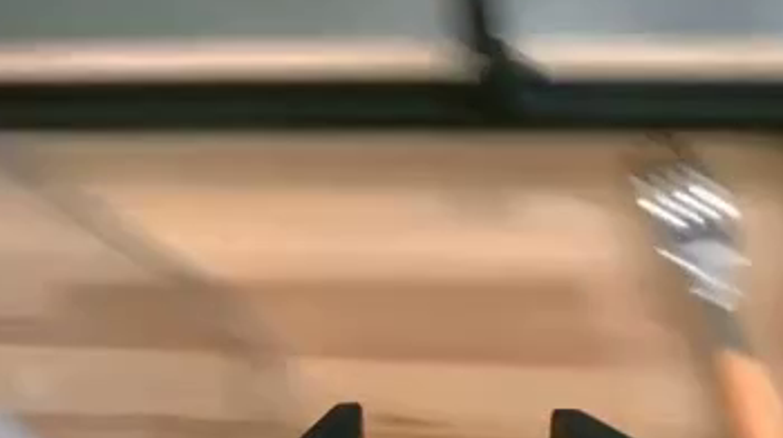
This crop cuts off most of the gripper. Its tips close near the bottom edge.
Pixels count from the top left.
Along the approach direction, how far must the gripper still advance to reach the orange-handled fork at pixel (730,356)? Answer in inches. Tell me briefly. Approx. 6.1 inches.
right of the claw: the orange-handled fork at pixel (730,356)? Yep.
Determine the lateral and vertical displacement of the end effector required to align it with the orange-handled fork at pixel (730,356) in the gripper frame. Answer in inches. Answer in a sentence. Shift 4.4 inches to the right and 2.3 inches down.
